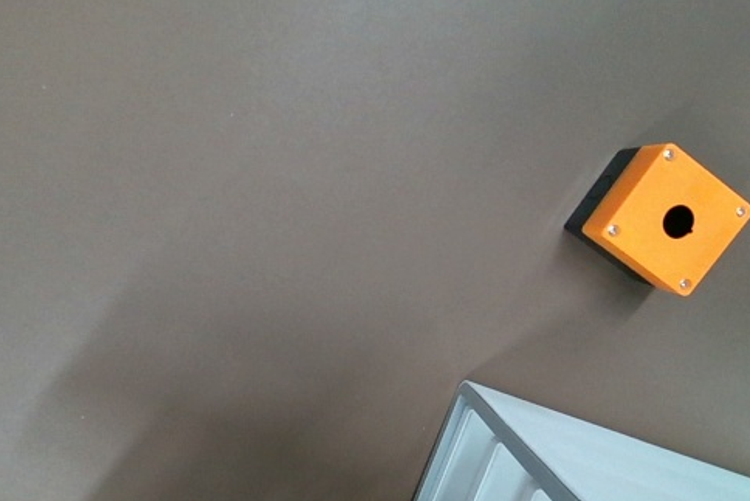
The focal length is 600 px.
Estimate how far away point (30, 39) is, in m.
0.406
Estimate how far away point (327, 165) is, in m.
0.434
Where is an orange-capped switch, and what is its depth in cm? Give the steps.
Position in the image: (656, 211)
Opposite edges: (604, 172), (714, 260)
Apparent size = sqrt((714 - 604)**2 + (260 - 172)**2) = 141 px
Actual size ~ 9.5 cm
Depth = focal length * actual size / apparent size = 600 * 9.5 / 141 = 40.4 cm
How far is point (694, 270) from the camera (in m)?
0.400
